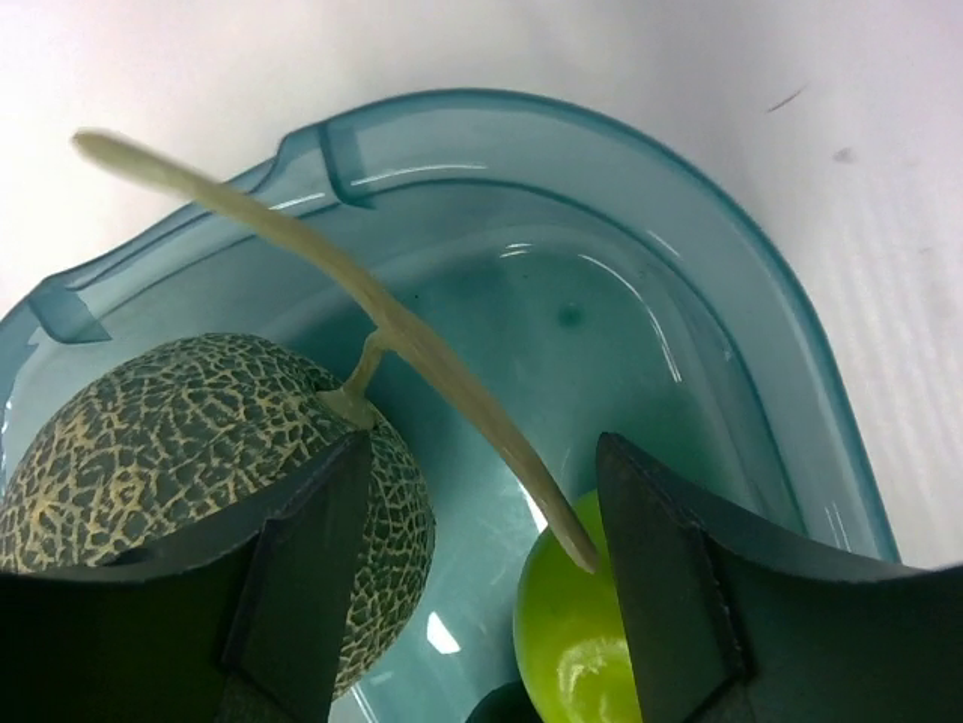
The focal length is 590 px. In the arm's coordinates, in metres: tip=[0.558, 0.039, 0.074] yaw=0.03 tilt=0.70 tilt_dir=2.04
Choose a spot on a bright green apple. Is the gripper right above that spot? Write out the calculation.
Bright green apple: pixel (580, 633)
Going straight down, the gripper lands at: (539, 384)
Gap right in the image ~ 0.028 m
Gap up in the image ~ -0.050 m
Image right, in the arm's axes = (cos(yaw), sin(yaw)) = (cos(0.03), sin(0.03)) = (1.000, 0.030)
Image up, in the arm's axes = (-sin(yaw), cos(yaw)) = (-0.030, 1.000)
Move = gap right * image right + gap up * image up = 0.028 * (1.000, 0.030) + (-0.050) * (-0.030, 1.000) = (0.030, -0.049) m
New position = tip + move = (0.558, 0.039) + (0.030, -0.049) = (0.588, -0.010) m
Distance to move = sqrt(0.030**2 + (-0.049)**2) = 0.057 m
Lined up (within 0.02 m)? 0.057 >= 0.02, so no
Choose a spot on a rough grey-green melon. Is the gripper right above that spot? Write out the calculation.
Rough grey-green melon: pixel (196, 452)
Going straight down, the gripper lands at: (539, 384)
Gap right in the image ~ -0.058 m
Gap up in the image ~ 0.004 m
Image right, in the arm's axes = (cos(yaw), sin(yaw)) = (cos(0.03), sin(0.03)) = (1.000, 0.030)
Image up, in the arm's axes = (-sin(yaw), cos(yaw)) = (-0.030, 1.000)
Move = gap right * image right + gap up * image up = -0.058 * (1.000, 0.030) + 0.004 * (-0.030, 1.000) = (-0.058, 0.002) m
New position = tip + move = (0.558, 0.039) + (-0.058, 0.002) = (0.500, 0.041) m
Distance to move = sqrt((-0.058)**2 + 0.002**2) = 0.058 m
Lined up (within 0.02 m)? 0.058 >= 0.02, so no
